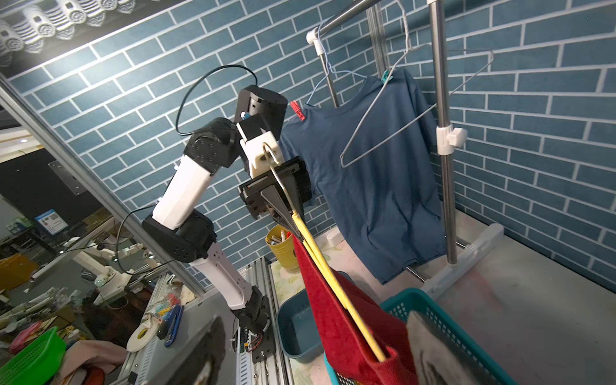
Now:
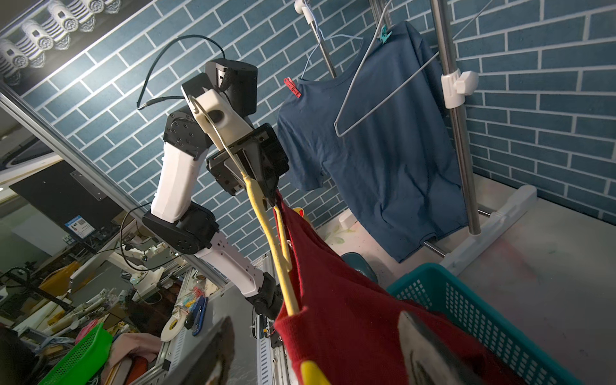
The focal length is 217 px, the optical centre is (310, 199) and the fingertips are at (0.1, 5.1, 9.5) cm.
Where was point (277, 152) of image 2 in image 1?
[304, 183]
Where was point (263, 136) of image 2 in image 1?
[295, 168]
